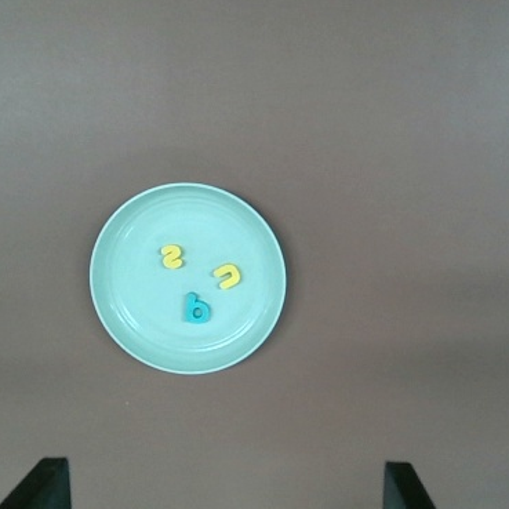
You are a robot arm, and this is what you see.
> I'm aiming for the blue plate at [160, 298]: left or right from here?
left
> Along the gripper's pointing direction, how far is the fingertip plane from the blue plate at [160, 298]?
401 millimeters
